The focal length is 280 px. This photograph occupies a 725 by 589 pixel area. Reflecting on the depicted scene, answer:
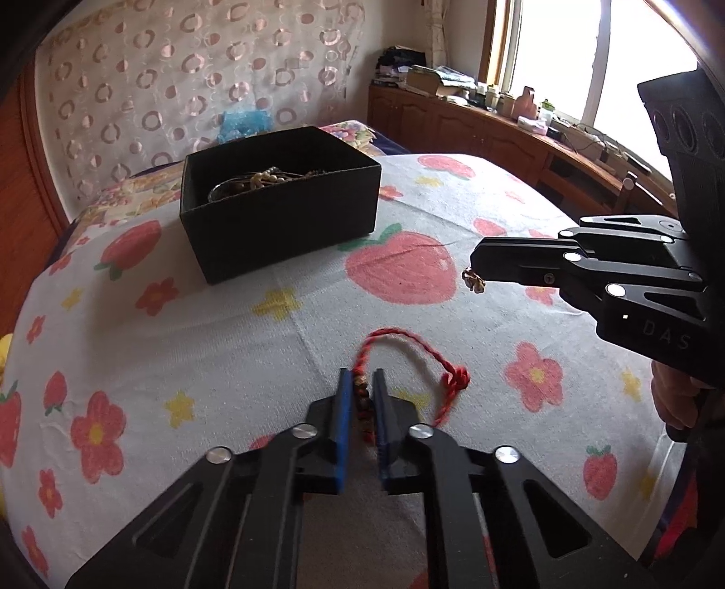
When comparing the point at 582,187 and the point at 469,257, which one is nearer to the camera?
the point at 469,257

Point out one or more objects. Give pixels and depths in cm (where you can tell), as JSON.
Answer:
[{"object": "tablecloth", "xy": [226, 344], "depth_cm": 13.9}, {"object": "red cord bracelet", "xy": [409, 357]}, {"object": "wooden sideboard", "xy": [476, 131], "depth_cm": 115.9}]

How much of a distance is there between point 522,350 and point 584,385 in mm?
54

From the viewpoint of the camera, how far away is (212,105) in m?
1.289

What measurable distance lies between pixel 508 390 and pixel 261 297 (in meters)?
0.151

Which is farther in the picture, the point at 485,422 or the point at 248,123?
the point at 248,123

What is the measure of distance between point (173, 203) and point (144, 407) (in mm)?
230

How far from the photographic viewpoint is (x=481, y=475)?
6.3cm

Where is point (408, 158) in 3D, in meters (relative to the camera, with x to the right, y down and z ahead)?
(0.060, -0.196, 0.326)

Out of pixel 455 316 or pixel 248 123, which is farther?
pixel 248 123

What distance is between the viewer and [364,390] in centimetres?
12.1

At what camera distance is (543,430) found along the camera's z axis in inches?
4.56

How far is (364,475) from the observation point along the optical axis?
103 mm

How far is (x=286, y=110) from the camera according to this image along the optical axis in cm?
156.6

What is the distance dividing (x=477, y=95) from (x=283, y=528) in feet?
6.595

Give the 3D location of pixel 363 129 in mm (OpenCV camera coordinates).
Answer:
(7, -864, 1155)

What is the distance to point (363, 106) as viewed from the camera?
1793 mm

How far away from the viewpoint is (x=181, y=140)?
1.329 meters
